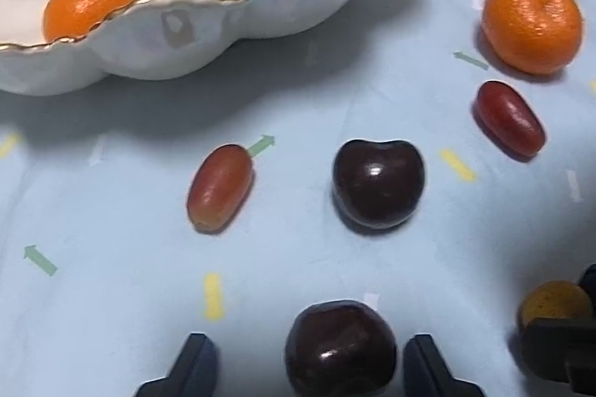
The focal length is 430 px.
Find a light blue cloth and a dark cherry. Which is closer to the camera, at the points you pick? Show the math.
Light blue cloth: at (10, 258), depth ≈ 13.5 cm
Dark cherry: at (339, 353), depth ≈ 10.5 cm
Depths: 10.5 < 13.5
Closer: dark cherry
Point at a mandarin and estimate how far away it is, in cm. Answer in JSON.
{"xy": [530, 20], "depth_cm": 14.5}
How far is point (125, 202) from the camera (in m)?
0.14
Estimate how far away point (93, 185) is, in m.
0.15
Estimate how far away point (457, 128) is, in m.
0.16
